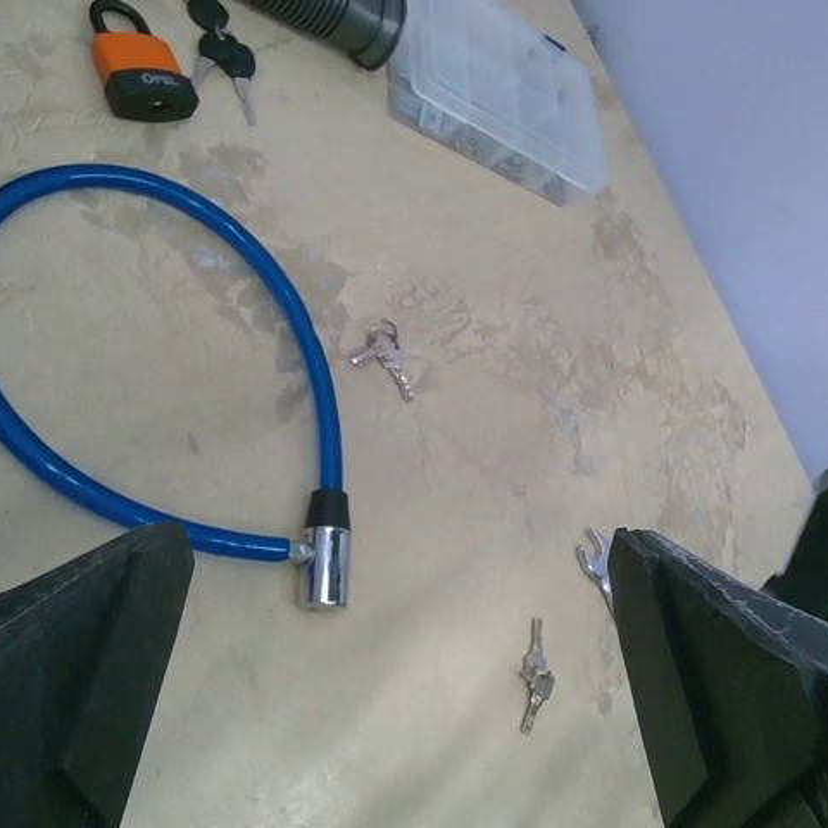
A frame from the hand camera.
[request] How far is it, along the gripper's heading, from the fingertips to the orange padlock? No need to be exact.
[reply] 0.31 m
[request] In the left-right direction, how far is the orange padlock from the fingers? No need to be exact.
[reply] 0.14 m left
